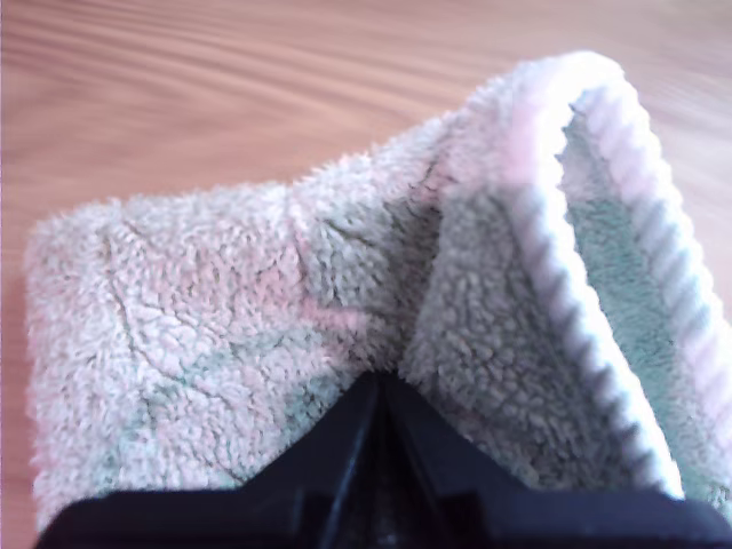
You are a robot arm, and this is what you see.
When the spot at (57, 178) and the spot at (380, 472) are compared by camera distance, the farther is the spot at (57, 178).
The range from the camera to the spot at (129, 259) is 114 millimetres.
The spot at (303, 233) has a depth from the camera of 115 millimetres.
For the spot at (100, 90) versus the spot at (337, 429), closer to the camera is the spot at (337, 429).
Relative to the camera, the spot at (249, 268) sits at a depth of 114 millimetres.
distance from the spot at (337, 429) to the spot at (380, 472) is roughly 22 millimetres
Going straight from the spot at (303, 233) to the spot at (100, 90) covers 74 millimetres.
